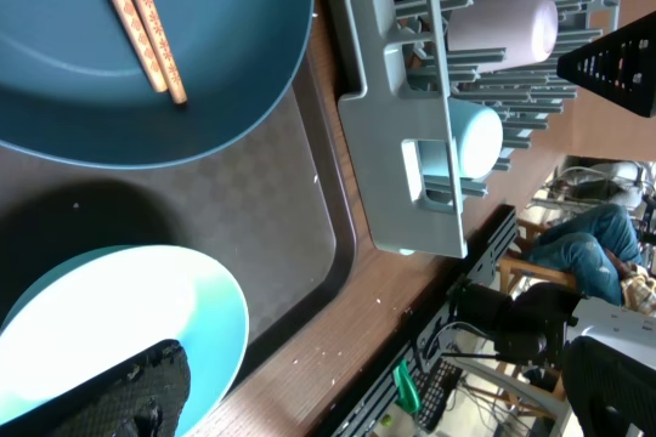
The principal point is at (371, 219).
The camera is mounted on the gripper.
Prompt: Taking the point where the gripper's fingers meet when closed as the origin, give the x, y, z location of the light blue cup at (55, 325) in inches along the camera axes, x right, y down, z forward.
Response: (-6.4, 0.8, 4.2)

